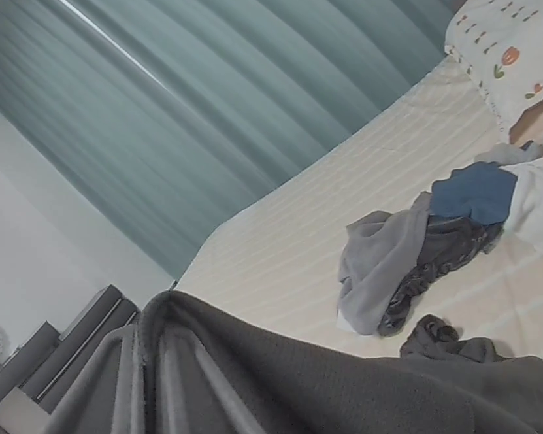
Query: How far into the scene is pixel [3, 249], counting from the camera?
Result: Around 2.46 m
Query: Which lies at a shorter distance from the camera: pixel [430, 166] or pixel [32, 104]?
Result: Pixel [430, 166]
Query: What's the range from the camera to pixel [281, 123]?
Result: Around 1.88 m
Query: Of pixel [68, 357] and pixel [338, 115], is the latter farther from the camera? True or false?
Result: False
